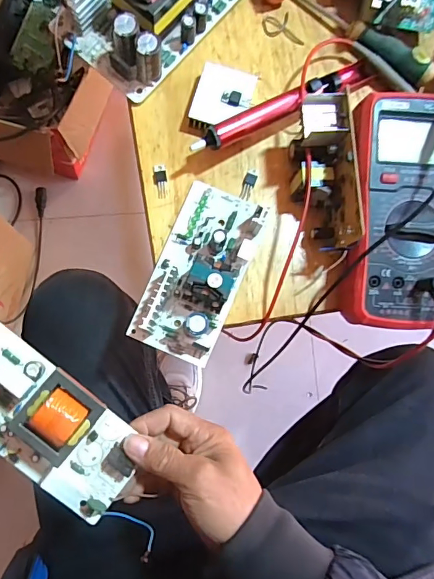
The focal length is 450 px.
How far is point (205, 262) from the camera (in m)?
0.348
